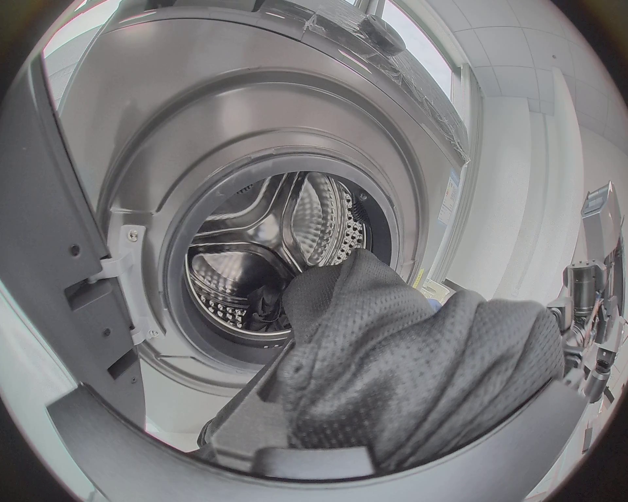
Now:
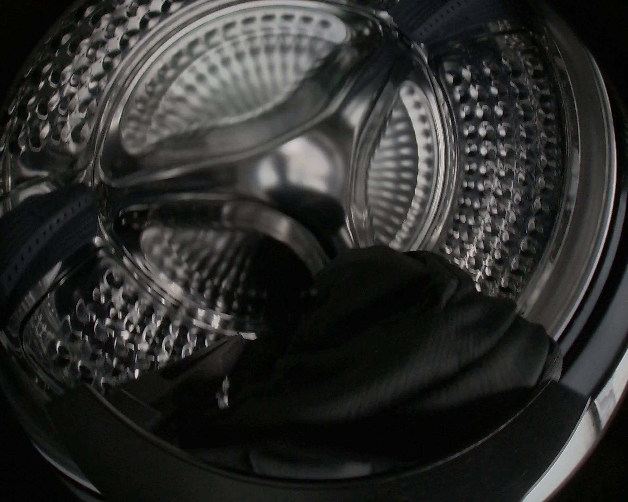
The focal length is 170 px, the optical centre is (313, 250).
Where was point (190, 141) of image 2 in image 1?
[222, 223]
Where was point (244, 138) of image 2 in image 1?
[243, 222]
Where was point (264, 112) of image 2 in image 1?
[249, 212]
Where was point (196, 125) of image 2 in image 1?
[224, 217]
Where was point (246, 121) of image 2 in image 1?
[243, 216]
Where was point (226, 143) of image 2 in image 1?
[237, 224]
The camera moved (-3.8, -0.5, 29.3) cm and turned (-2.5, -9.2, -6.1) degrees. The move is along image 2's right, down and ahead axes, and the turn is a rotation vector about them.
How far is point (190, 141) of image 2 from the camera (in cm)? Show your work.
Match in image 1: (222, 223)
Lens distortion: too large to triangulate
Depth ≈ 11.7 cm
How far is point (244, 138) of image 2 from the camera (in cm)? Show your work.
Match in image 1: (243, 222)
Lens distortion: too large to triangulate
Depth ≈ 12.5 cm
